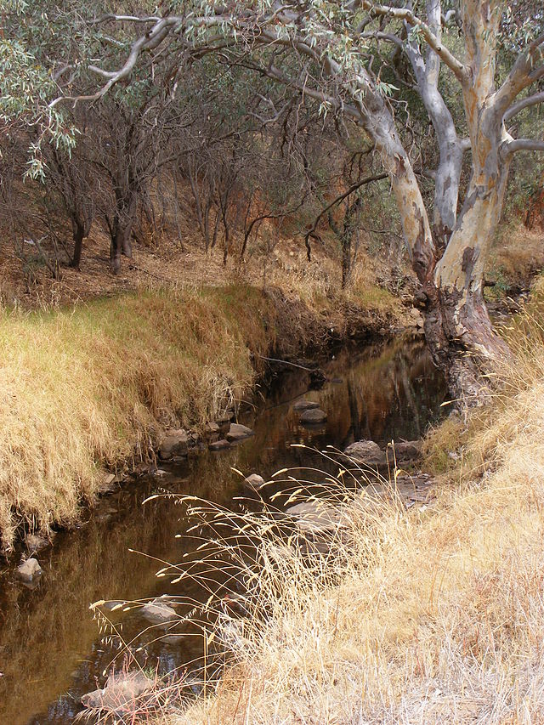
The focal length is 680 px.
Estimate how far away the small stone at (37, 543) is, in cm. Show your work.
Opposite edges: (24, 542), (49, 542)
True span ≈ 23.8 cm
Span in pixels = 49 − 24 = 25 px
Distance from the camera = focal length × true span ÷ span in pixels = 680 × 23.8 ÷ 25 = 647.4 cm
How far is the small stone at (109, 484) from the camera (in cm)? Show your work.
Opposite edges: (113, 473), (102, 495)
True span ≈ 28.4 cm
Span in pixels = √((113 − 102)² + (495 − 473)²) = 25 px
Distance from the camera = focal length × true span ÷ span in pixels = 680 × 28.4 ÷ 25 = 772.5 cm
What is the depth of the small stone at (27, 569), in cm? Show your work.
Opposite edges: (17, 575), (40, 565)
True span ≈ 22.3 cm
Span in pixels = √((40 − 17)² + (575 − 565)²) = 25 px
Distance from the camera = focal length × true span ÷ span in pixels = 680 × 22.3 ÷ 25 = 606.6 cm
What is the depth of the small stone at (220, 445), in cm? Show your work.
Opposite edges: (208, 448), (230, 443)
True span ≈ 30.7 cm
Span in pixels = √((230 − 208)² + (448 − 443)²) = 23 px
Distance from the camera = focal length × true span ÷ span in pixels = 680 × 30.7 ÷ 23 = 907.7 cm
